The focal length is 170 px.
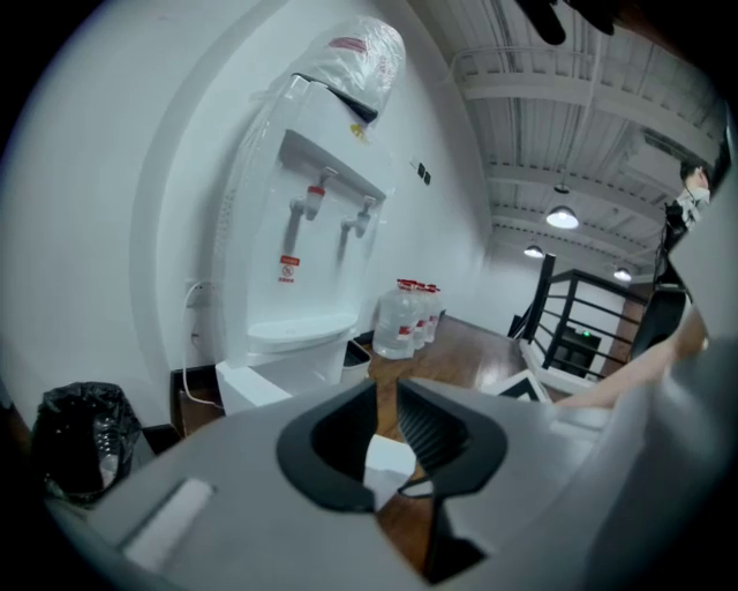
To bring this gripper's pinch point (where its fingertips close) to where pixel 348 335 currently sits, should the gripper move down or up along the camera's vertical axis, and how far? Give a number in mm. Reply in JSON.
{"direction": "down", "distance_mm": 43}

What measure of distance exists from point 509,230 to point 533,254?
3.029 ft

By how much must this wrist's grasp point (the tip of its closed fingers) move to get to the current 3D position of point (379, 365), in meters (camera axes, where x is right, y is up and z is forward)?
(0.029, -0.359, 0.832)

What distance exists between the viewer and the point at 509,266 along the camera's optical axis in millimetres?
3789

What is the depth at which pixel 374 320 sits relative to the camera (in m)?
1.156

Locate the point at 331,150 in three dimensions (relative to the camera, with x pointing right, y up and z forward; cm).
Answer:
(-6.2, 21.1, 21.2)

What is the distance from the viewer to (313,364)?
1.304ft

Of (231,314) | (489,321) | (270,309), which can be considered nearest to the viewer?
(231,314)

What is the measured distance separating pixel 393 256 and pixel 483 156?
2760 mm

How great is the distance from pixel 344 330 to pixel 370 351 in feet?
2.550

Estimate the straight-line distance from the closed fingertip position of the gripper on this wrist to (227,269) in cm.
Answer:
20.5

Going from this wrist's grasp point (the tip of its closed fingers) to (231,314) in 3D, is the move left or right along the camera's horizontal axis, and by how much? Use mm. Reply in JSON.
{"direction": "left", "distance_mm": 188}

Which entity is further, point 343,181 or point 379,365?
point 379,365

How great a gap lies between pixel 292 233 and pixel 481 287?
4.835 m

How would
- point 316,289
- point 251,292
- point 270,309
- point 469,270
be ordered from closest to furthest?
point 251,292 < point 270,309 < point 316,289 < point 469,270

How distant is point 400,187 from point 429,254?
720 mm

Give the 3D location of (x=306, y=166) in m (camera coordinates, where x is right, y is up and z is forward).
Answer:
(-0.103, 0.193, 0.221)

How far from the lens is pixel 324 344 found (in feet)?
1.012

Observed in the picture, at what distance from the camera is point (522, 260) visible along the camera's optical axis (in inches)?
142.45

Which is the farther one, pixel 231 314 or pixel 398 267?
pixel 398 267

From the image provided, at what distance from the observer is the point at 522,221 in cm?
311.7

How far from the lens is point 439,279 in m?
1.907

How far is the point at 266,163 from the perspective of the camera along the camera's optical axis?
0.161 metres

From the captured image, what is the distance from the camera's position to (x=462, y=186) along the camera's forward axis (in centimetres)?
175.1

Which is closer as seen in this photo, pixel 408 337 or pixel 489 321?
pixel 408 337

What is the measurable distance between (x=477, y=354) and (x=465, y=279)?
5.977 feet

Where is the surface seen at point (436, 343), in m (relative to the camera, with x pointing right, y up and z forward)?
(0.563, -0.454, 1.471)
